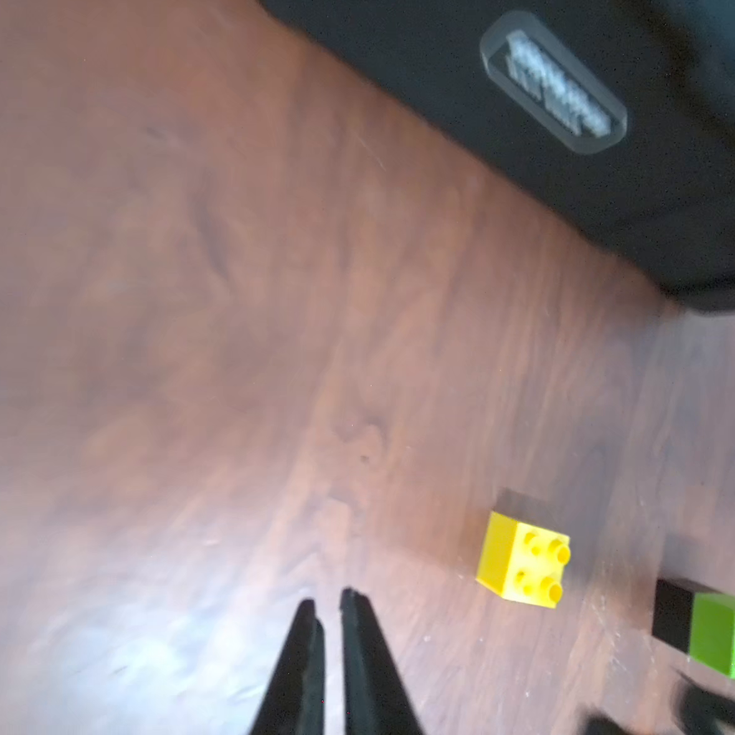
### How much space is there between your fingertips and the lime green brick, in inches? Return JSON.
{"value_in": 9.3}

